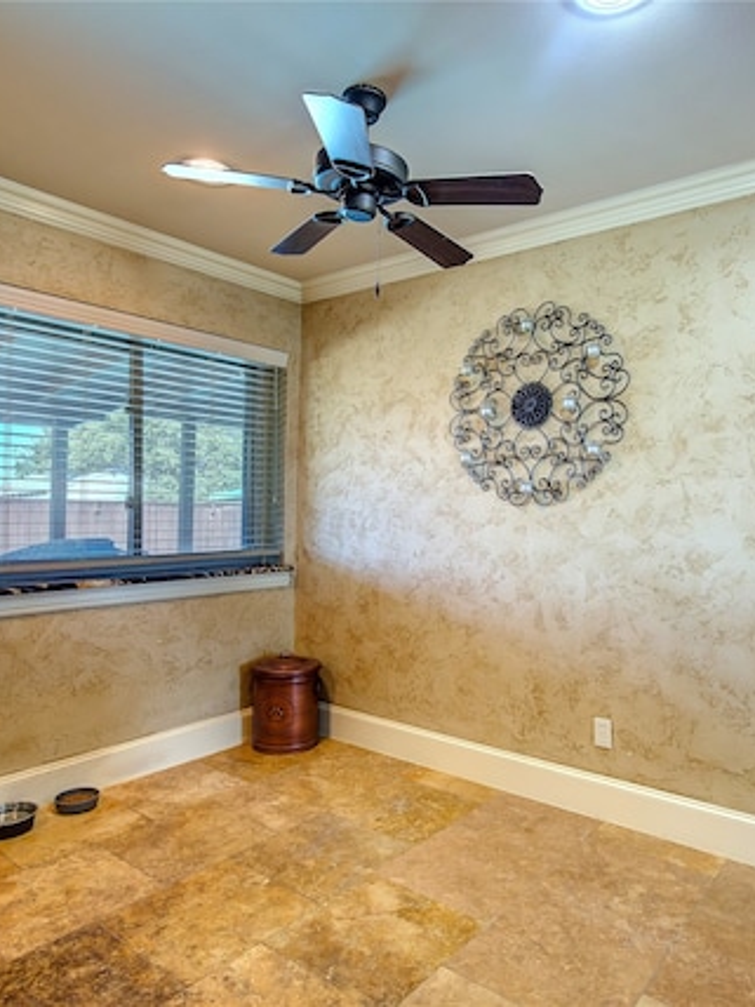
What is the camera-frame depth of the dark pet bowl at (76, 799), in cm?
280.0
